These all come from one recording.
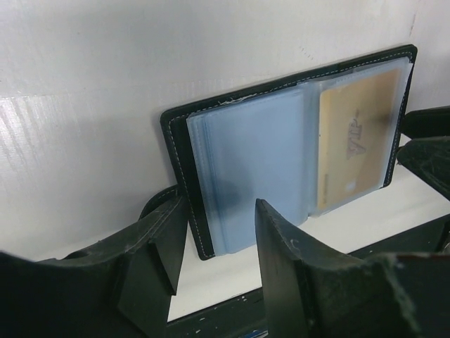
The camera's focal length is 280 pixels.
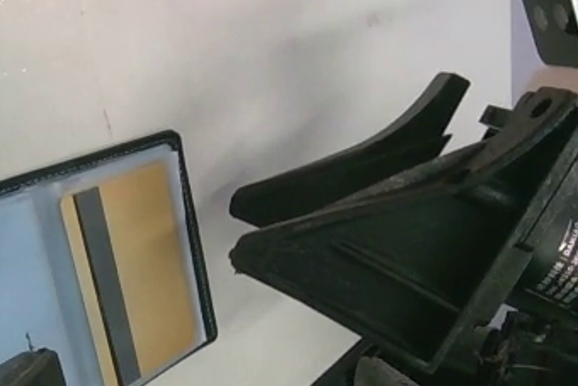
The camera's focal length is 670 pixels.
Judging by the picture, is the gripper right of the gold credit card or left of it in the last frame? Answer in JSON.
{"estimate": "right"}
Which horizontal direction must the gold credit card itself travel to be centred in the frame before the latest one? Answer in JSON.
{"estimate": "left"}
